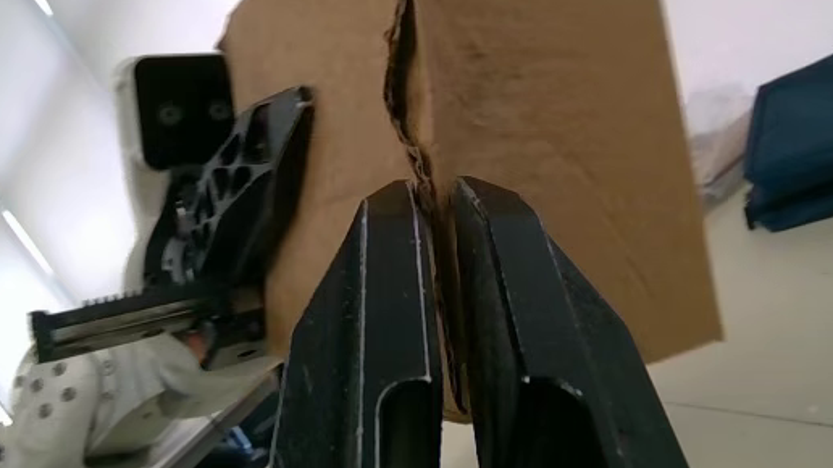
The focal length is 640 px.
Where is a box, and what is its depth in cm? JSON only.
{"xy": [462, 0], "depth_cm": 11.0}
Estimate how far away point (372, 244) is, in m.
0.075
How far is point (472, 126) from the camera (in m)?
0.107
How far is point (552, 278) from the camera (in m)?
0.069
